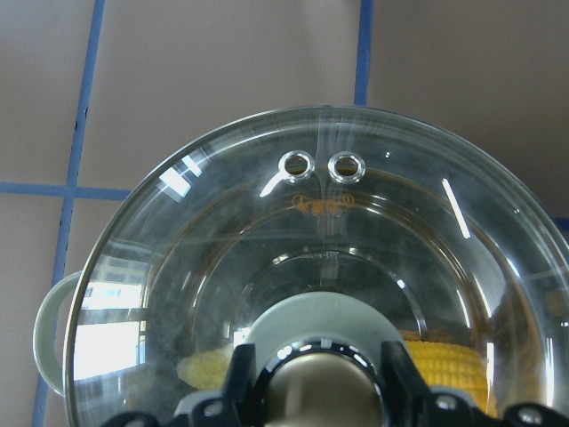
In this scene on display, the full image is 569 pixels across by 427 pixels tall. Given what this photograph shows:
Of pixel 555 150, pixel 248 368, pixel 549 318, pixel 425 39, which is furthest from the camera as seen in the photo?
pixel 425 39

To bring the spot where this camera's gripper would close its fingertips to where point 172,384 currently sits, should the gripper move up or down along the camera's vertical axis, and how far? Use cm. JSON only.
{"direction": "down", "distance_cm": 2.8}

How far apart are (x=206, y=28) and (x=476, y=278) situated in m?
0.302

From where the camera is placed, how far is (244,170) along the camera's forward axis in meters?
0.218

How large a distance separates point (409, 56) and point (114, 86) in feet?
0.847

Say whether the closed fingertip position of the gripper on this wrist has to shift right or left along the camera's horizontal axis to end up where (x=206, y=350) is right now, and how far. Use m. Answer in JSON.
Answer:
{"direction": "left", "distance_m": 0.054}

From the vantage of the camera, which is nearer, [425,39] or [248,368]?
[248,368]

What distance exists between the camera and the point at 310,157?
21.6 cm

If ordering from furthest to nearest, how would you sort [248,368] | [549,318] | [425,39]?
[425,39]
[549,318]
[248,368]

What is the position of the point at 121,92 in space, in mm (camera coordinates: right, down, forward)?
(-150, -105, 364)

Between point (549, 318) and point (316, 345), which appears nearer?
point (316, 345)

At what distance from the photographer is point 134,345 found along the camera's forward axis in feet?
0.673

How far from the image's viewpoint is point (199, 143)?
0.215 metres

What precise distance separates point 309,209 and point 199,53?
0.217m

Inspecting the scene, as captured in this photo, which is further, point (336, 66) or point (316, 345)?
point (336, 66)

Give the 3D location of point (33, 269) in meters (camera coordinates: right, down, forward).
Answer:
(-0.220, 0.050, 0.351)

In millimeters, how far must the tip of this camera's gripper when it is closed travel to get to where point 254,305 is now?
70

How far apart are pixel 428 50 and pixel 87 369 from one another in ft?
1.089

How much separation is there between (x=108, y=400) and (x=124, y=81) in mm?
273

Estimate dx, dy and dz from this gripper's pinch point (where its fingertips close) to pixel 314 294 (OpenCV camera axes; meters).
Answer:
(-0.001, -0.026, 0.008)

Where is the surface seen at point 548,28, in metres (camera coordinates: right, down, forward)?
(0.212, -0.149, 0.334)

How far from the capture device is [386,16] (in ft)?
1.146

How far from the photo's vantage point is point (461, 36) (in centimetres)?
34.1

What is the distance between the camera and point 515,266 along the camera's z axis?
0.197 m

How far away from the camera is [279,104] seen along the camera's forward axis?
348mm

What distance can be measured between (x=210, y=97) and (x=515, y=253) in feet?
0.871

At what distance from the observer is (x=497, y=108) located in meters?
0.330
